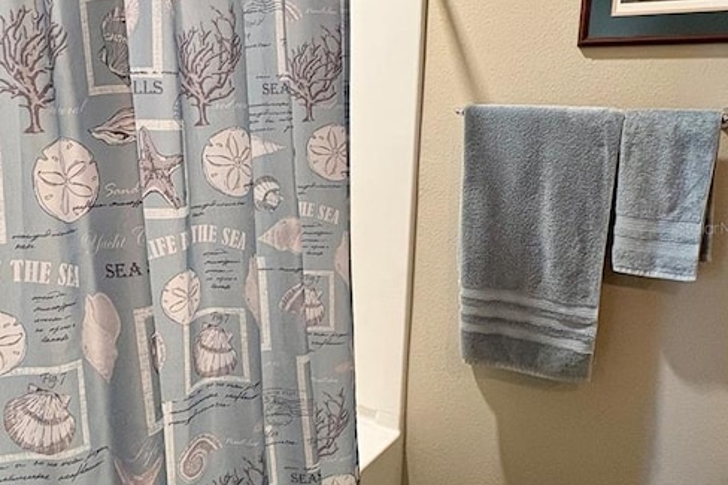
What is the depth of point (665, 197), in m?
1.45
